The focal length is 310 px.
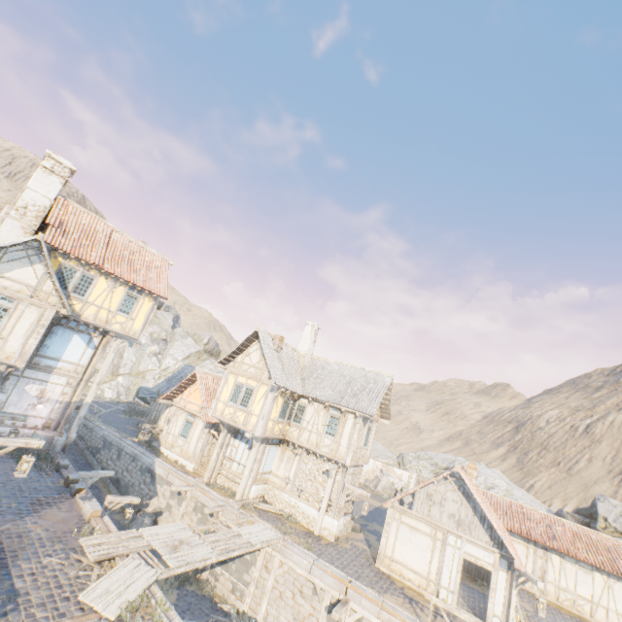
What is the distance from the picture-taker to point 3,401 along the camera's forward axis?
15.3 meters

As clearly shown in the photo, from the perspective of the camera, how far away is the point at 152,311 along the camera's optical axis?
19.9m

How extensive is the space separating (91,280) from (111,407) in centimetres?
2027

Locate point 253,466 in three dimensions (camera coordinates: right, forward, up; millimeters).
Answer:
(-3527, 18969, -9455)

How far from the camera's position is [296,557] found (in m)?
14.4

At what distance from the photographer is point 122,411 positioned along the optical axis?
31703 millimetres

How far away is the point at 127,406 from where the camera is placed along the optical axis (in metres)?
33.8

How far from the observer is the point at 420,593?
14.7m

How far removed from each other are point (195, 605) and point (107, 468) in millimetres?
12098

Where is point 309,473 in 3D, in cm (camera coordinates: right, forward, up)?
(-9, 1936, -1013)

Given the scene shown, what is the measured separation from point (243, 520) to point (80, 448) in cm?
1594

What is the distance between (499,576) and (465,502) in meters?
2.94

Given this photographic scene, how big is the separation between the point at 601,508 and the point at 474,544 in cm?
2428

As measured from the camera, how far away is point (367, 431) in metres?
20.3

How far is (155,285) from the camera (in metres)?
20.0

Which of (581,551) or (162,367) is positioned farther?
(162,367)

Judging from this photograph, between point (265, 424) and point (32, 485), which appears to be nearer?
point (32, 485)

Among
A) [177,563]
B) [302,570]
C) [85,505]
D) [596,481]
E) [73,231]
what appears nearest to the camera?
[177,563]

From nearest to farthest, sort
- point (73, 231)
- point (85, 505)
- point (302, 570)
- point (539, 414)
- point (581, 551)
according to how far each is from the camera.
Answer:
point (85, 505), point (302, 570), point (73, 231), point (581, 551), point (539, 414)

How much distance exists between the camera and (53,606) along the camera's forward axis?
7.81 metres

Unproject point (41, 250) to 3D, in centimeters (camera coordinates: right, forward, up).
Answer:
(-1331, 1534, 300)

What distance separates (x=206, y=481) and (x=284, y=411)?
6.38 m
